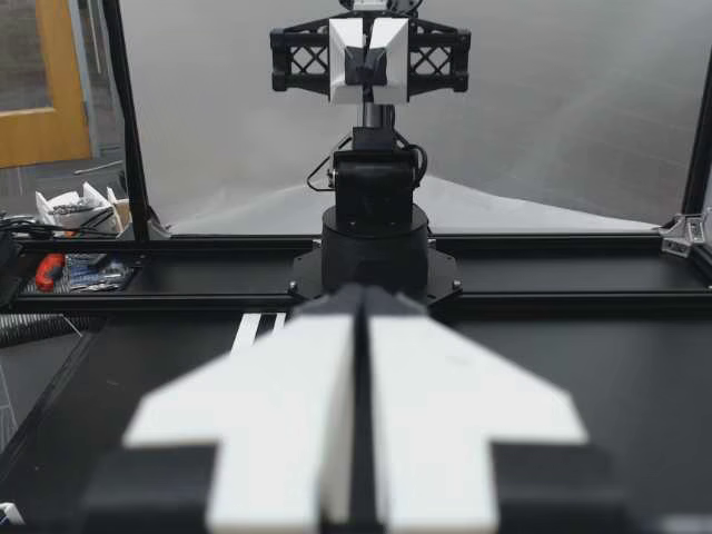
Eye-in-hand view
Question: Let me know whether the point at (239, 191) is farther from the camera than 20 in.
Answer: yep

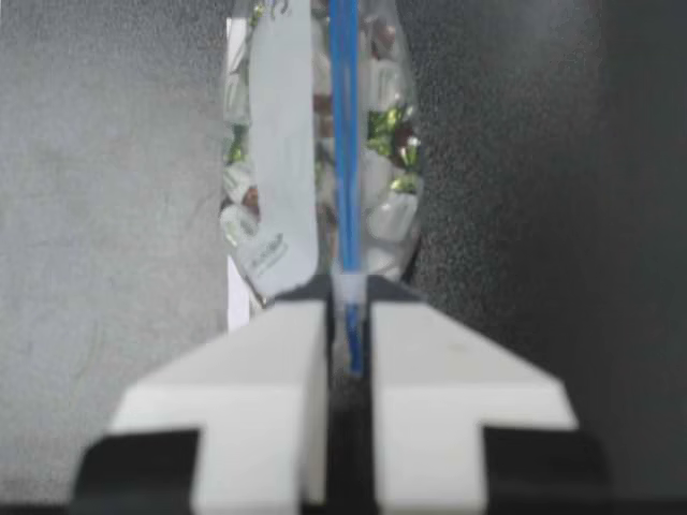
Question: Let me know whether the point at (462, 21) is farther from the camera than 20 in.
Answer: nope

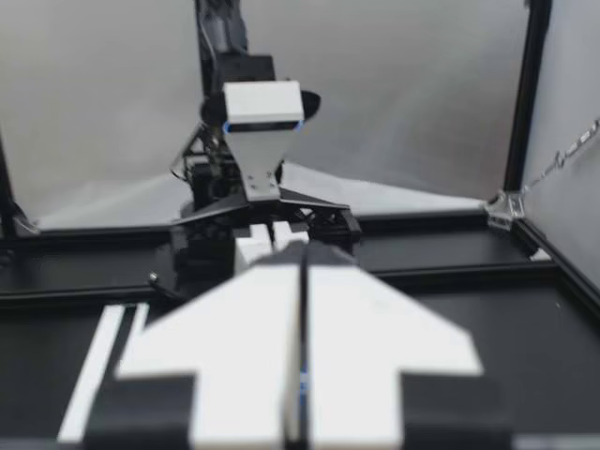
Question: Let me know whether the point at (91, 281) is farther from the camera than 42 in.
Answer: nope

